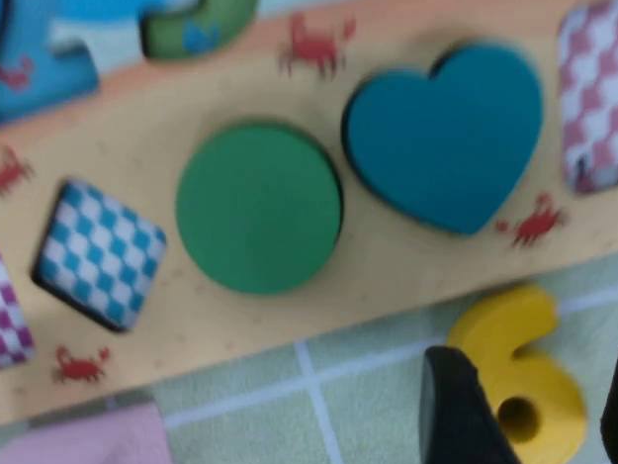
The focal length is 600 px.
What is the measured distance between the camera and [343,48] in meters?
0.127

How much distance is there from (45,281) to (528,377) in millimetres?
108

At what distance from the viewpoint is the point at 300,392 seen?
0.143 metres

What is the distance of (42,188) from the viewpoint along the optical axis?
0.134 metres

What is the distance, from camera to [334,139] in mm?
129

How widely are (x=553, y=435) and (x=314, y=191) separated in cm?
7.1

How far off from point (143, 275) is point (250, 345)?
0.095 feet

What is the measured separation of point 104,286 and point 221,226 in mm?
34

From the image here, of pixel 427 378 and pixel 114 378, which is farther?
pixel 114 378

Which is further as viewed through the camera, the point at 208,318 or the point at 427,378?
the point at 208,318

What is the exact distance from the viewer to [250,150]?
0.123 meters

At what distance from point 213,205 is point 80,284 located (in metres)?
0.039

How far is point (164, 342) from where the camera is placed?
136mm

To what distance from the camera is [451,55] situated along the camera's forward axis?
0.403 feet

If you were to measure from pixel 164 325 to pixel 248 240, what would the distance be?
0.029 meters

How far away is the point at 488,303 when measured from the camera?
0.129 meters

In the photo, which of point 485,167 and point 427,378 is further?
point 485,167

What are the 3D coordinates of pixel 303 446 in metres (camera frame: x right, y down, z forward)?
(-0.001, 0.052, 0.144)

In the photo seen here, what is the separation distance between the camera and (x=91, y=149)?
0.434 feet

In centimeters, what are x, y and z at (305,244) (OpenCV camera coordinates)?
(-0.1, 0.3, 12.5)

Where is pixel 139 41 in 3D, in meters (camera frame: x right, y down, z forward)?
(-0.036, -0.041, 0.129)
